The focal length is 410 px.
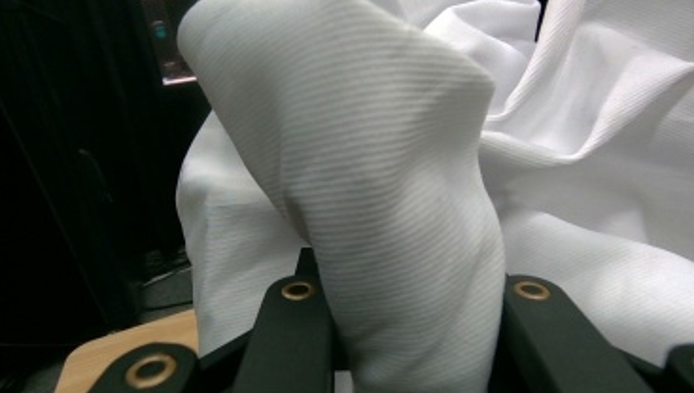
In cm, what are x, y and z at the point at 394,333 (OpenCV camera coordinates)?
(0.8, 2.2, 6.6)

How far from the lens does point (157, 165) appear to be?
70.93 inches

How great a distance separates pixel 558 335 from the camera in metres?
0.063

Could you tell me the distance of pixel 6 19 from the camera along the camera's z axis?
97.4 cm

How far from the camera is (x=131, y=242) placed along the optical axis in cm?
173.0

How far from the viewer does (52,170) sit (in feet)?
3.581

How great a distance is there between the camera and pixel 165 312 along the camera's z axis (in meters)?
1.596

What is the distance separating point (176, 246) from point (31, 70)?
108.6 cm

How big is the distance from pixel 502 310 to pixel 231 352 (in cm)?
4.9

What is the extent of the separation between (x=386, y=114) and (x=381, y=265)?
0.073 ft

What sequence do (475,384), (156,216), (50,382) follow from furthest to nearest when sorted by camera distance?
(156,216)
(50,382)
(475,384)

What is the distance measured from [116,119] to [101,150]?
0.243 metres

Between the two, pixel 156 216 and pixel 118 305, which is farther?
pixel 156 216

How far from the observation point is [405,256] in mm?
61

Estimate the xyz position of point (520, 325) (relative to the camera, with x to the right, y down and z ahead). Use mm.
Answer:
(28, 21, 66)

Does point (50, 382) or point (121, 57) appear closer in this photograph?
point (50, 382)

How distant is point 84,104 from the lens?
1419 mm

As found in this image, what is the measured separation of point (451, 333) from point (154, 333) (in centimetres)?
53.2

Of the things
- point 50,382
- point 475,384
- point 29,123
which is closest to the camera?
point 475,384

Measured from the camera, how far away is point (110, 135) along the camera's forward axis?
1.682 meters

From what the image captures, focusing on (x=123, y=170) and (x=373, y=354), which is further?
(x=123, y=170)

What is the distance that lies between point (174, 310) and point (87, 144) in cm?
69.7

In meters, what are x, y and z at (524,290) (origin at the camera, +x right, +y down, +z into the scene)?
(0.034, 0.018, 0.078)
